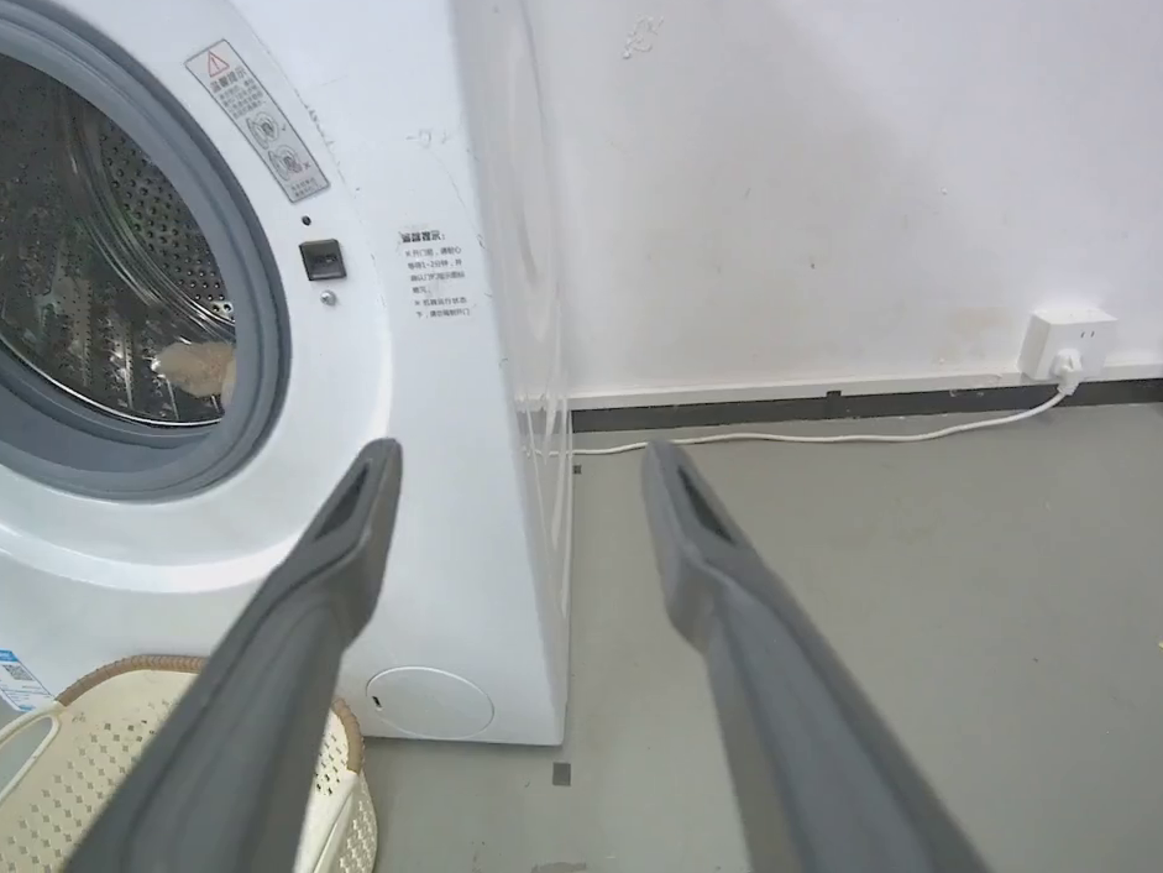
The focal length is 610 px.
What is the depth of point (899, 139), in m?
0.704
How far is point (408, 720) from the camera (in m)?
0.547
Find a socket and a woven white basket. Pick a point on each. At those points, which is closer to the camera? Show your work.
Socket: at (1075, 330), depth ~ 77.5 cm
Woven white basket: at (108, 714), depth ~ 53.6 cm
Comparison: 53.6 < 77.5
Closer: woven white basket
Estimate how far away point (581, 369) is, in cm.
92.8
